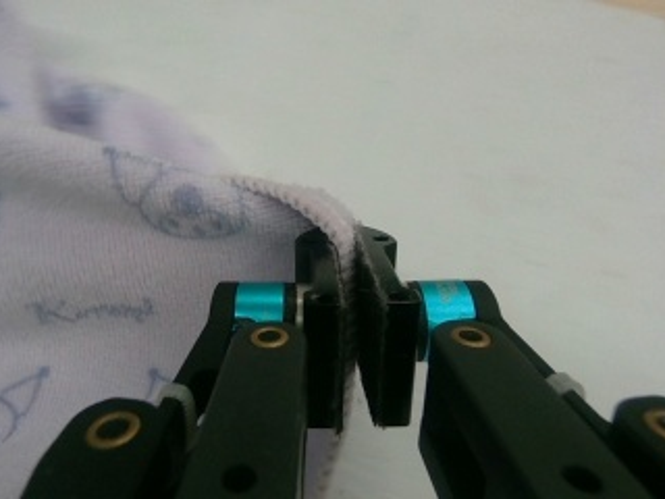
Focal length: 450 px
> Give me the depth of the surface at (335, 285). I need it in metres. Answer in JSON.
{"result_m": 0.085}
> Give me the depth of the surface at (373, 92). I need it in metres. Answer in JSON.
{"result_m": 0.193}
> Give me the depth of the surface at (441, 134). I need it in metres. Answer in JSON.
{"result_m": 0.183}
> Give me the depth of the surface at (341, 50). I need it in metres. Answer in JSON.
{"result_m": 0.206}
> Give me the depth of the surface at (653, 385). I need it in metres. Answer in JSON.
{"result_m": 0.137}
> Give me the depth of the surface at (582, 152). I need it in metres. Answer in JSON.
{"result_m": 0.184}
